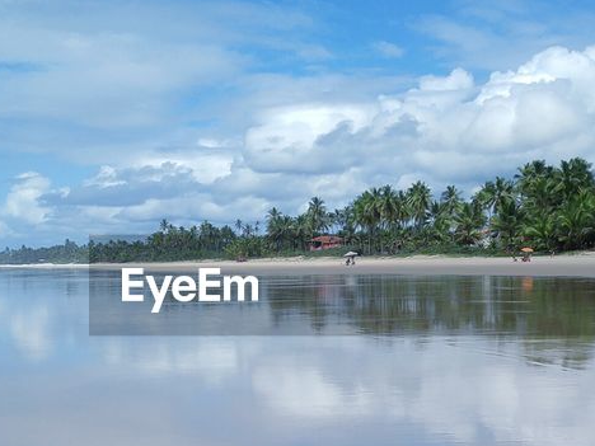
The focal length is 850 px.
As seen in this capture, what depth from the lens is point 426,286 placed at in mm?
38583

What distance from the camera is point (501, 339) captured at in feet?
45.8

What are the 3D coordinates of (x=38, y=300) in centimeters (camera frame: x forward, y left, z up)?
(3073, 925, -281)

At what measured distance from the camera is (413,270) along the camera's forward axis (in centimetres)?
7509

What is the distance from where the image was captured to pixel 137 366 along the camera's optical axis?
458 inches

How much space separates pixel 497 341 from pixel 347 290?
75.5 ft

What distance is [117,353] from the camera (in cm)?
1315

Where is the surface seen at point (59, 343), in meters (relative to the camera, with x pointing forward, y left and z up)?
(14.90, 4.16, -2.12)

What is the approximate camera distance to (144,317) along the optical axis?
2120 cm

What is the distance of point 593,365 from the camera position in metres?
10.6

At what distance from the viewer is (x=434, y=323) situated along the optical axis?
17632 millimetres

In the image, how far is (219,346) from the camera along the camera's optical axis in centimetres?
1399

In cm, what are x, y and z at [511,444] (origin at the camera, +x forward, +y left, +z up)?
(653, -168, -174)
